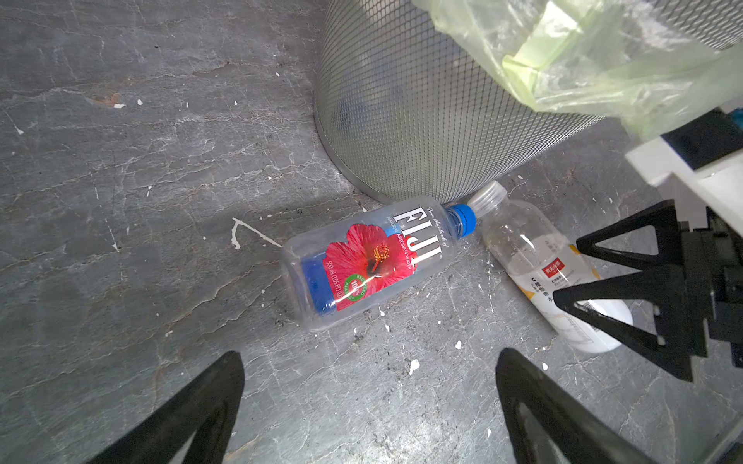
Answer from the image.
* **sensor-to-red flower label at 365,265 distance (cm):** 17
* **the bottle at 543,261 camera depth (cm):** 26
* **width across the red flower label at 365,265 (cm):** 6
